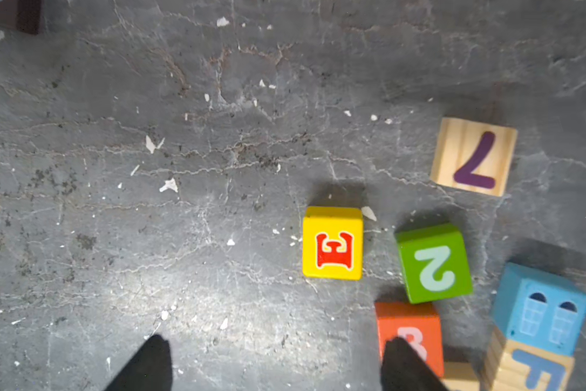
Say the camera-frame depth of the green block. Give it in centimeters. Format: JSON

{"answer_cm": 17.3}

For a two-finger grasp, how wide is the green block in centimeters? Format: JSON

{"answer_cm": 3.0}

